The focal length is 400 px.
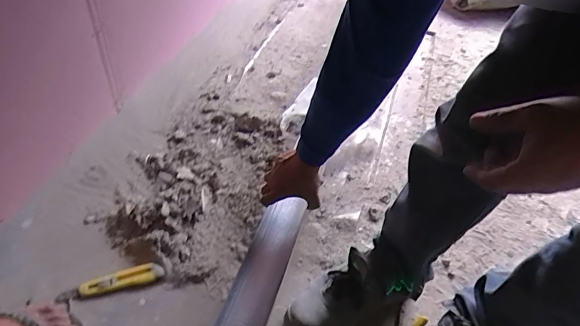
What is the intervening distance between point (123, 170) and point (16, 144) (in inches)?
9.45

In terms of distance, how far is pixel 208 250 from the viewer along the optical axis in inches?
33.41

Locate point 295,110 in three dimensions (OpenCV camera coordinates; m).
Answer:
(0.016, -0.157, 1.191)

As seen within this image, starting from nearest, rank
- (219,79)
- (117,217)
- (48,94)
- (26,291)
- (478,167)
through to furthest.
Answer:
(478,167) → (26,291) → (117,217) → (48,94) → (219,79)

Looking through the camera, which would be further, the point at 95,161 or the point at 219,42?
the point at 219,42

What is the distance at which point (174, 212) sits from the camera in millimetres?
885

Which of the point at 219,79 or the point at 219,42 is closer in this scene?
the point at 219,79

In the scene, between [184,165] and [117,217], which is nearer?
[117,217]

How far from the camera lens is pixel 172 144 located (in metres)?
1.080

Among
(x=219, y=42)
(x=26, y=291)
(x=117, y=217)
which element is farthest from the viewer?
(x=219, y=42)

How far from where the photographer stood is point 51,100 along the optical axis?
102.8 centimetres

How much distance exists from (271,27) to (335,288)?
48.71 inches

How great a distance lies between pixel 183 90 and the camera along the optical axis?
1.253m

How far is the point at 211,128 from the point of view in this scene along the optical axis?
114.1cm

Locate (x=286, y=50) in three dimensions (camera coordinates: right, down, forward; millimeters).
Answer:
(-12, -422, 1481)

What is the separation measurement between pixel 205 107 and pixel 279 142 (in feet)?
0.905

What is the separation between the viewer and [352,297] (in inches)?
29.86

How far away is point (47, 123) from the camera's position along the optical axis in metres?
1.053

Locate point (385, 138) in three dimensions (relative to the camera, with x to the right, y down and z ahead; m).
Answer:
(0.283, -0.073, 1.180)

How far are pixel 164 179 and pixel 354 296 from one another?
1.722ft

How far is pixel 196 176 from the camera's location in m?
0.986

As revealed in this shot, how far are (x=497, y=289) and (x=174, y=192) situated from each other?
2.220 feet

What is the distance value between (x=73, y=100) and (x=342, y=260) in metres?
0.903
